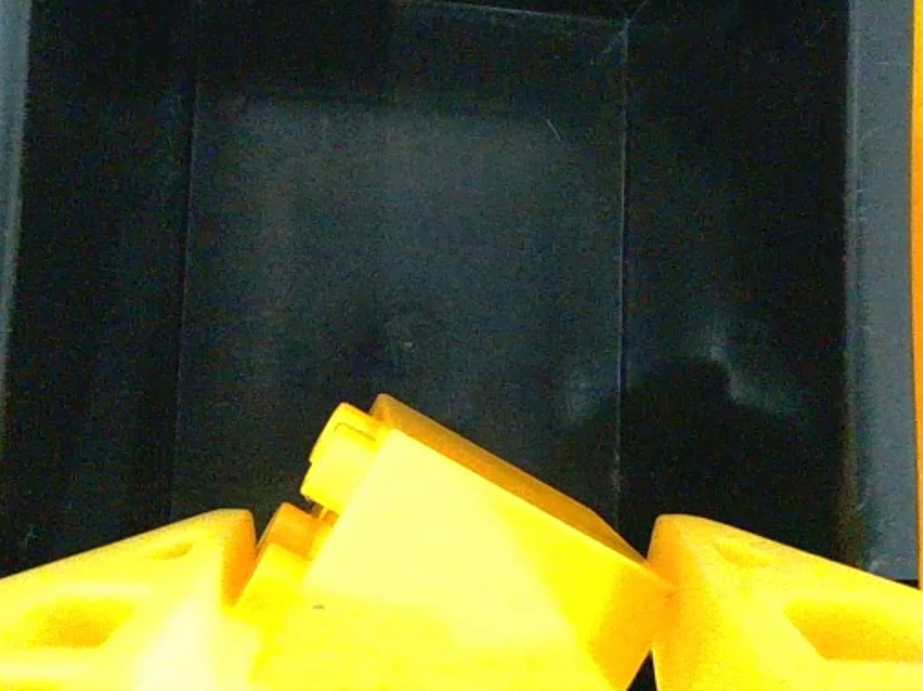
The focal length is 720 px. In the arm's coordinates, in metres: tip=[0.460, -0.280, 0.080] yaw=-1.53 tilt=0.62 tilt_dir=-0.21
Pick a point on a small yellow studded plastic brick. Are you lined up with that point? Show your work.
Small yellow studded plastic brick: pixel (469, 646)
Going straight down, the gripper lands at: (455, 554)
Gap right in the picture ≈ 0.000 m
Gap up in the picture ≈ -0.007 m
Picture right, in the arm's axes = (cos(yaw), sin(yaw)) = (cos(-1.53), sin(-1.53)) = (0.041, -0.999)
Picture up, in the arm's axes = (-sin(yaw), cos(yaw)) = (0.999, 0.041)
Move = gap right · picture right + gap up · picture up = 0.000 · (0.041, -0.999) + (-0.007) · (0.999, 0.041) = (-0.007, 0.000) m
Goal = tip + move = (0.460, -0.280) + (-0.007, 0.000) = (0.453, -0.280) m
Distance to move = √((-0.007)² + 0.000²) = 0.007 m
Lined up (within 0.02 m)? 0.007 < 0.02, so yes
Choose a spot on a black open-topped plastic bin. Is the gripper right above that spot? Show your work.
Black open-topped plastic bin: pixel (416, 263)
Going straight down, the gripper lands at: (455, 554)
Gap right in the picture ≈ 0.001 m
Gap up in the picture ≈ 0.050 m
Picture right, in the arm's axes = (cos(yaw), sin(yaw)) = (cos(-1.53), sin(-1.53)) = (0.041, -0.999)
Picture up, in the arm's axes = (-sin(yaw), cos(yaw)) = (0.999, 0.041)
Move = gap right · picture right + gap up · picture up = 0.001 · (0.041, -0.999) + 0.050 · (0.999, 0.041) = (0.050, 0.001) m
Goal = tip + move = (0.460, -0.280) + (0.050, 0.001) = (0.510, -0.279) m
Distance to move = √(0.050² + 0.001²) = 0.050 m
Lined up (within 0.02 m)? 0.050 ≥ 0.02, so no
